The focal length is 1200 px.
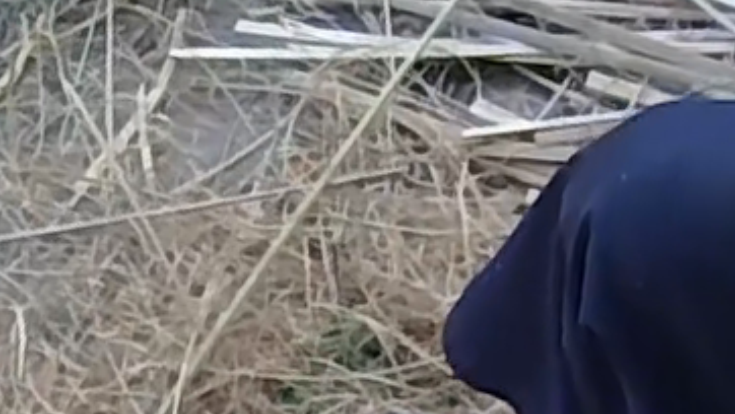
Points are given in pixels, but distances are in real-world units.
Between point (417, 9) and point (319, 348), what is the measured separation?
0.432 meters

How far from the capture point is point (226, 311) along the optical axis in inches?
42.15

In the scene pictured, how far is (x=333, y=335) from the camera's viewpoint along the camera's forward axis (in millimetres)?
1059

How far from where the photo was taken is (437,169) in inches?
44.74

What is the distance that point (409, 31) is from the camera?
130.2 cm

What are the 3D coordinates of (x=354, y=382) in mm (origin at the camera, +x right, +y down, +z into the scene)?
(-11, 152, 1038)

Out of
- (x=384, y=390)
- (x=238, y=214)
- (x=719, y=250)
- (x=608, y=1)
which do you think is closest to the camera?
(x=719, y=250)

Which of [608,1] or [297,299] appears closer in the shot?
[297,299]

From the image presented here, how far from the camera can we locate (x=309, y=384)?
3.440ft

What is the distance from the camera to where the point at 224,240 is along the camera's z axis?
3.726 ft

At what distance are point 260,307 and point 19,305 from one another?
0.226 m

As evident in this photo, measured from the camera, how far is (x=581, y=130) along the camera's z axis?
1.163 m

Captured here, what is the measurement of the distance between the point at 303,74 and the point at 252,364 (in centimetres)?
33.8

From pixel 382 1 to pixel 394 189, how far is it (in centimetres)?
25.6

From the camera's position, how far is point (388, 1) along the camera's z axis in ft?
4.231

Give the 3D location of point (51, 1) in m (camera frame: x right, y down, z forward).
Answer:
(-0.341, -0.223, 1.308)

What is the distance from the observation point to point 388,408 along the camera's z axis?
40.03 inches

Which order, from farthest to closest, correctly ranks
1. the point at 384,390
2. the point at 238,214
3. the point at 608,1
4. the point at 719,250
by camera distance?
the point at 608,1 → the point at 238,214 → the point at 384,390 → the point at 719,250

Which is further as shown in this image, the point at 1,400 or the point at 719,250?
the point at 1,400

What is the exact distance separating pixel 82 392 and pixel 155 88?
1.154 feet

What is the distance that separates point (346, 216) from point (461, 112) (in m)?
0.195

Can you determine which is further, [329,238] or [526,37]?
[526,37]

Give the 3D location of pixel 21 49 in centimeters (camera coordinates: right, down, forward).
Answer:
(-36.8, -16.7, 128.6)
